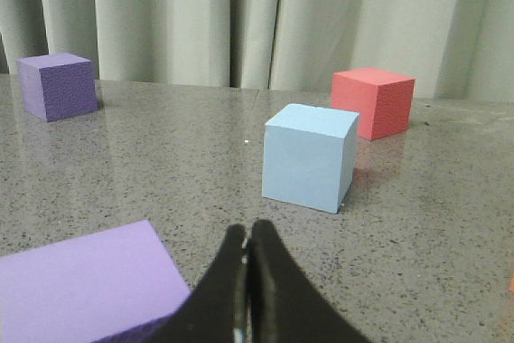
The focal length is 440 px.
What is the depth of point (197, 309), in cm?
7.6
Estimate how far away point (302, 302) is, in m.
0.078
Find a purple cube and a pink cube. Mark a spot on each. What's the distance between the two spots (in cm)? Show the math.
Purple cube: pixel (58, 86), depth ≈ 48.7 cm
Pink cube: pixel (379, 94), depth ≈ 45.0 cm
Gap in the image plane ≈ 34.0 cm
Depth gap = 48.7 - 45.0 = 3.7 cm
Distance = √(gap in the image plane² + depth gap²) = √(34.0² + 3.7²) = 34.2 cm
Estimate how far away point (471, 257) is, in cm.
28.3
